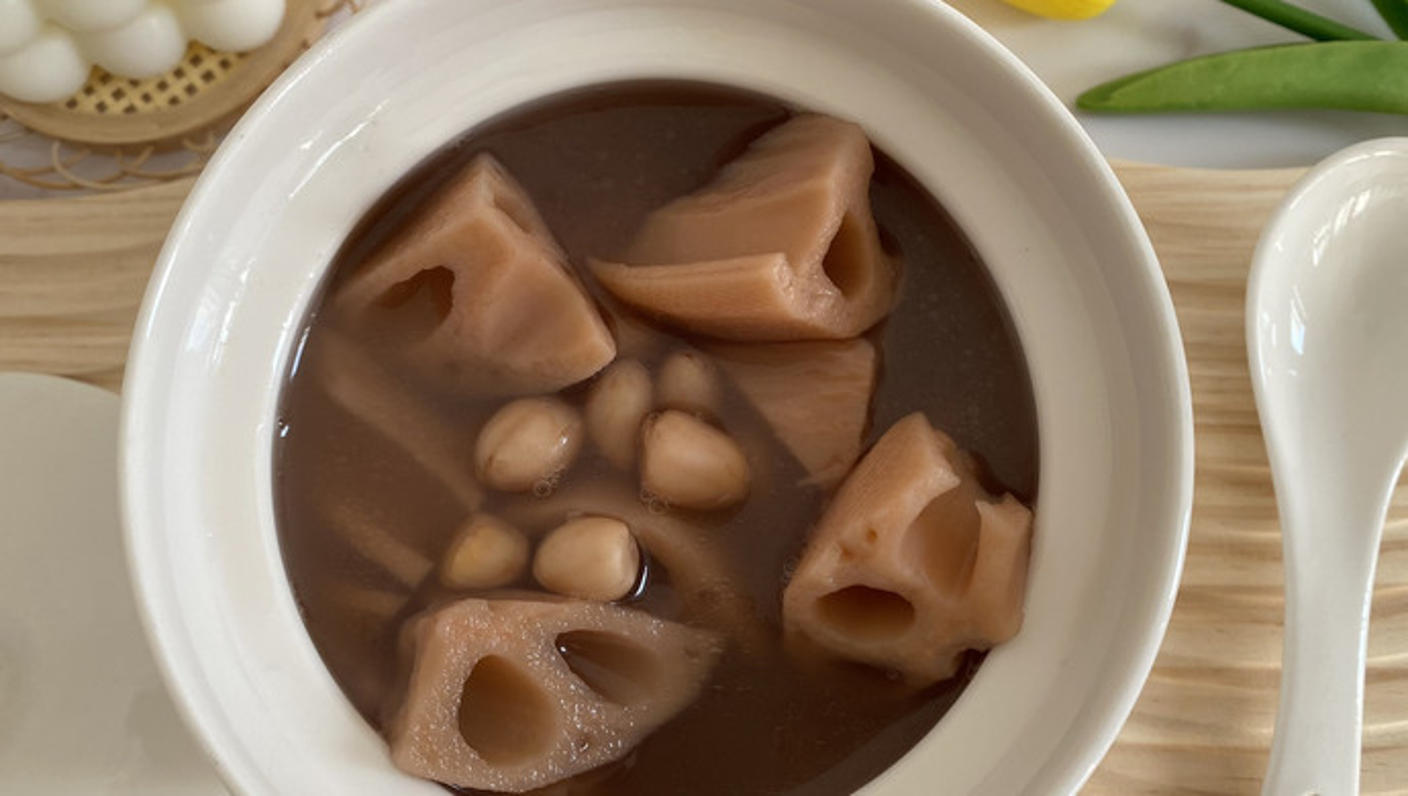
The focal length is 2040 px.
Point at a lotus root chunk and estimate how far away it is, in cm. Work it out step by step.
Pixel: (539, 688)
Opposite edges: (388, 725), (719, 648)
Size in pixels = sqrt((719 - 388)^2 + (725 - 648)^2) = 340 px
Actual size ≈ 4.6 cm
Distance from the camera = focal length * actual size / size in pixels = 2040 * 4.6 / 340 = 27.6 cm
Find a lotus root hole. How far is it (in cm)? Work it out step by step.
Pixel: (505, 713)
Opposite edges: (480, 660), (529, 760)
Size in pixels = sqrt((529 - 480)^2 + (760 - 660)^2) = 111 px
Actual size ≈ 1.5 cm
Distance from the camera = focal length * actual size / size in pixels = 2040 * 1.5 / 111 = 27.6 cm
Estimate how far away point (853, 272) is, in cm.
28.3
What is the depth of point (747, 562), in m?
0.281
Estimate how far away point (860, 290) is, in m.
0.280
